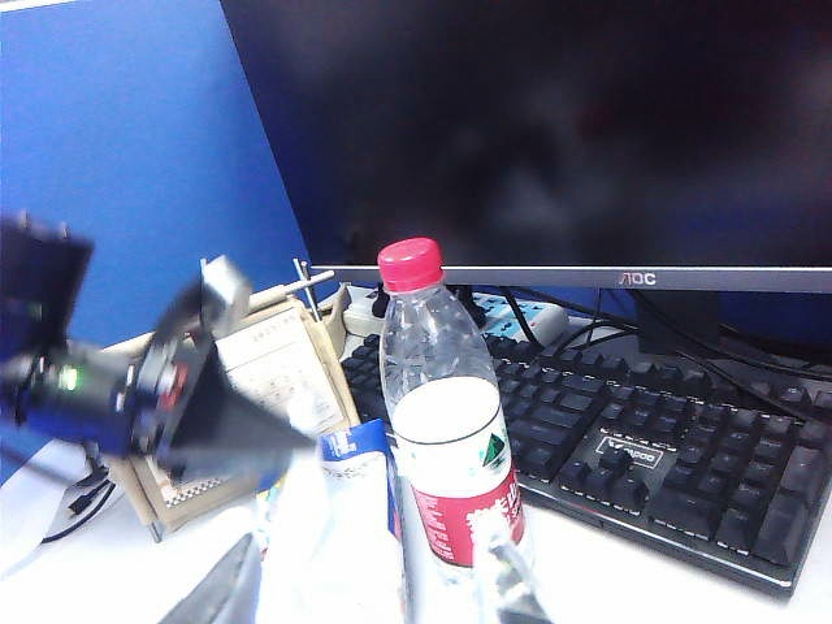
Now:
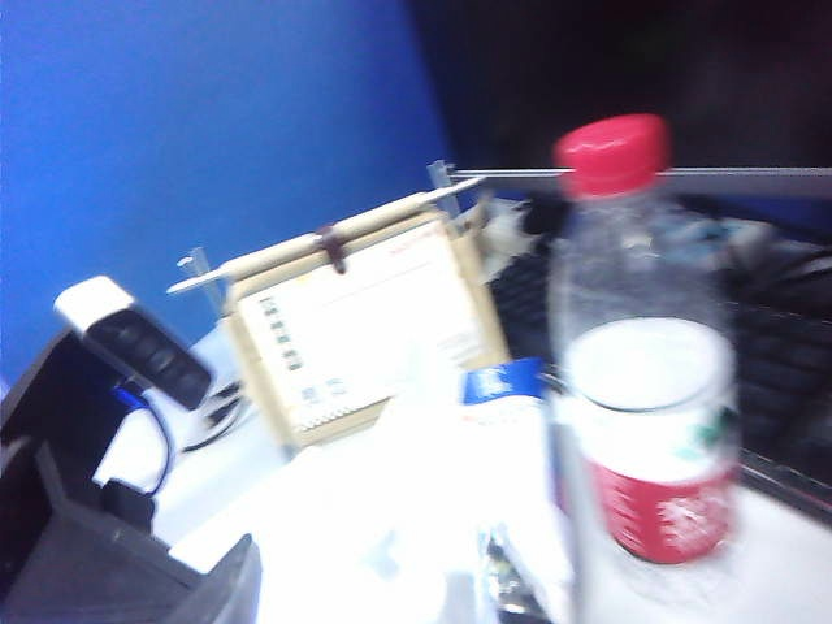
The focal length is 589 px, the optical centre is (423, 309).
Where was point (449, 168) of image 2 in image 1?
[303, 265]
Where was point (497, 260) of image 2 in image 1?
[352, 341]
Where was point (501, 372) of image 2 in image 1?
[349, 434]
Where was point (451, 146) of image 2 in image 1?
[304, 246]
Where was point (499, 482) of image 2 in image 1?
[348, 520]
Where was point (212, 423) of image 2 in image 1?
[72, 512]
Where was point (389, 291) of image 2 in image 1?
[253, 371]
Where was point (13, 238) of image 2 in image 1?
out of view
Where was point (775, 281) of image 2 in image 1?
[556, 349]
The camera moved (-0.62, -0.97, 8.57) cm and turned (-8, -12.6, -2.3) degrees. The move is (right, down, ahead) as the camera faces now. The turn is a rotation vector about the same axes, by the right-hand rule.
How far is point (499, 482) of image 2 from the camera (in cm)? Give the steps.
In image 1: (348, 520)
Lens distortion: small
Corrected for the turn = (348, 520) rotated by (8, 12.6, 2.3) degrees = (472, 430)
Disparity in y = 430 - 482 = -52 px
Pixels from centre = 430 - 309 = 121 px
Depth = (focal length * move down - pixels from centre * move ahead) / disparity = (589 * (-0.97) - 121 * 8.57) / (-52) = (-571.33 - 1036.97) / (-52) = -1608.3 / (-52) = 30.9 cm
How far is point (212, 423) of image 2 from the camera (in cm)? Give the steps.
In image 1: (72, 512)
Lens distortion: small
Corrected for the turn = (72, 512) rotated by (8, 12.6, 2.3) degrees = (233, 399)
Disparity in y = 399 - 423 = -24 px
Pixels from centre = 399 - 309 = 90 px
Depth = (focal length * move down - pixels from centre * move ahead) / disparity = (589 * (-0.97) - 90 * 8.57) / (-24) = (-571.33 - 771.3) / (-24) = -1342.63 / (-24) = 55.9 cm
